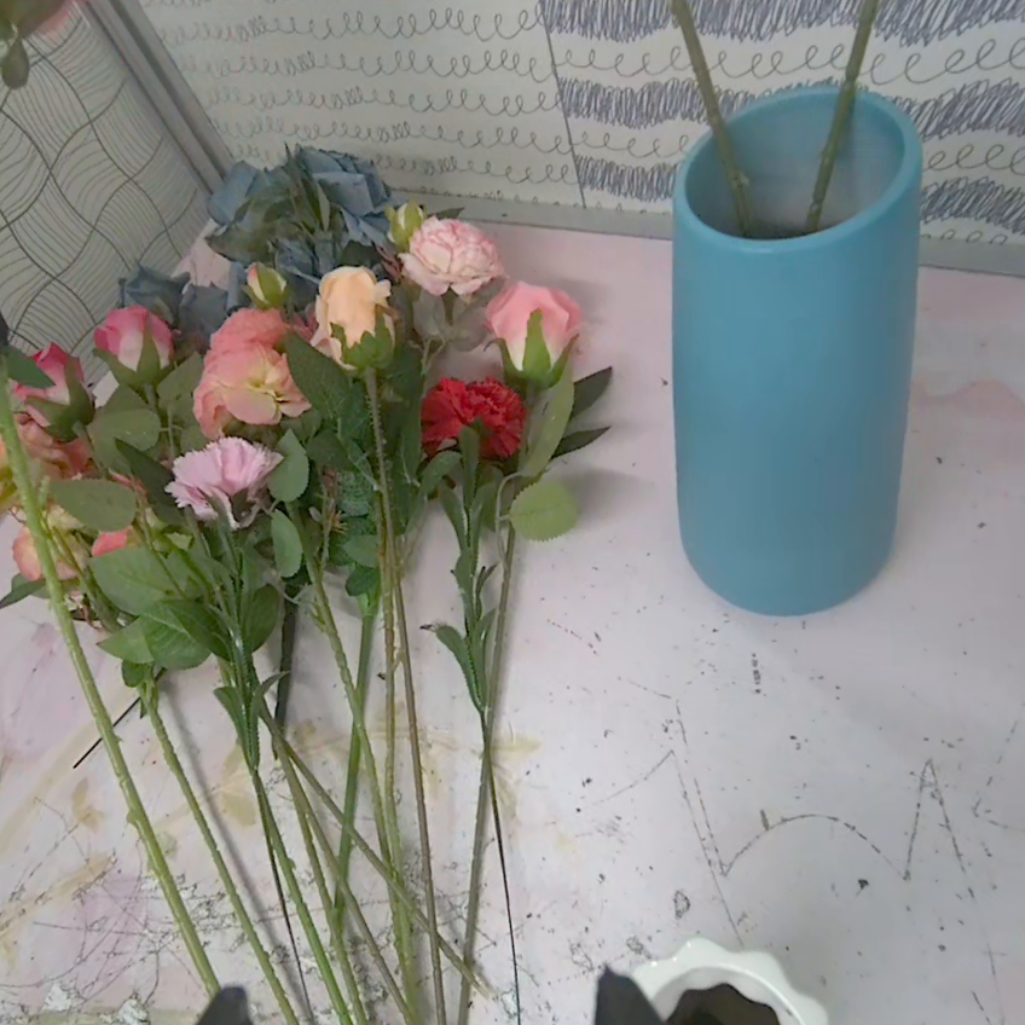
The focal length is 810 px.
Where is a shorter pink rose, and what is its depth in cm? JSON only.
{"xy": [451, 259], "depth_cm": 49.1}
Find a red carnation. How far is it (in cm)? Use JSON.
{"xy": [459, 405], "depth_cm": 45.9}
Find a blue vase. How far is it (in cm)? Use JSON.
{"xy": [789, 310], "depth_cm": 25.3}
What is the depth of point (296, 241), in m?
0.57
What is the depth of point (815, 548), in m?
0.35
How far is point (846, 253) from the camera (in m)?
0.24
